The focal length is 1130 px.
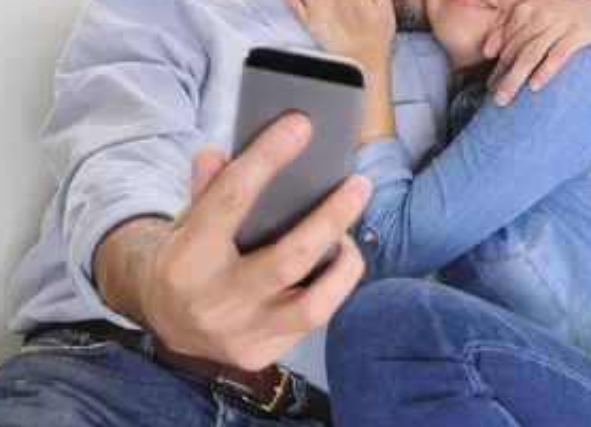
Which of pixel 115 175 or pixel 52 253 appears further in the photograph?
pixel 52 253

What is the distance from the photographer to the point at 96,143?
1031mm

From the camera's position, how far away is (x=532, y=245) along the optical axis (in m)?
1.17

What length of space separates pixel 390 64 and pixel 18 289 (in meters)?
0.49

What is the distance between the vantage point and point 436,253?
113cm

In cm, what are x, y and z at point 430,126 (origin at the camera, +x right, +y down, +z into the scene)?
(16, -10, 134)

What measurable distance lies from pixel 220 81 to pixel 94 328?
0.98ft

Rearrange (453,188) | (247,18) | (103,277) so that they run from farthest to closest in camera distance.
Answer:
(247,18), (453,188), (103,277)

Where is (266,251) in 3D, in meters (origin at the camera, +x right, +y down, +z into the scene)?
(-0.02, 0.02, 0.64)

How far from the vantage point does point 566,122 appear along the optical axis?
1127 millimetres

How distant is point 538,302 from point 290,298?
0.55 meters

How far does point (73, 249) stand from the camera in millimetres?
890

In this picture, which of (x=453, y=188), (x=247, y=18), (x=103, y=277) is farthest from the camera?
(x=247, y=18)

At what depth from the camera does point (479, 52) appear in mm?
1316

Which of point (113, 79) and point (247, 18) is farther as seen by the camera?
point (247, 18)

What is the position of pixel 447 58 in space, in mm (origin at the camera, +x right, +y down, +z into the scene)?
(189, -193, 1394)

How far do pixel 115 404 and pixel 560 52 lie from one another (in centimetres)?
56

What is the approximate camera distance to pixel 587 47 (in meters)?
1.16

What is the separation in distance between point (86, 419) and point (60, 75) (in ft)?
1.18

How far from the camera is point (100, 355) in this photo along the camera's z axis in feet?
3.72

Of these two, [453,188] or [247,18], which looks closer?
[453,188]

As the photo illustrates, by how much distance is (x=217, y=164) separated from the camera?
66 centimetres

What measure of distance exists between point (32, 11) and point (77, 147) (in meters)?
0.36
